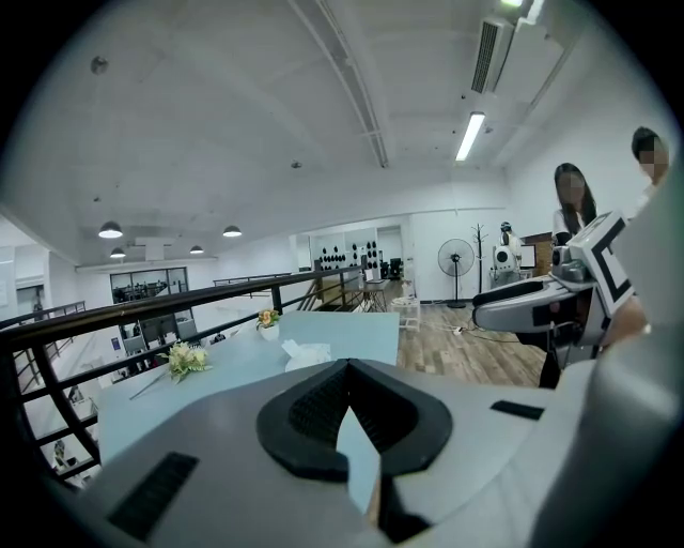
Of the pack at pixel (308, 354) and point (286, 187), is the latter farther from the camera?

yes

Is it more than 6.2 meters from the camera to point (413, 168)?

no

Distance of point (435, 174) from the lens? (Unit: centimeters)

297.2

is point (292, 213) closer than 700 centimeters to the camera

yes

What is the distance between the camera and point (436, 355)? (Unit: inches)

61.0

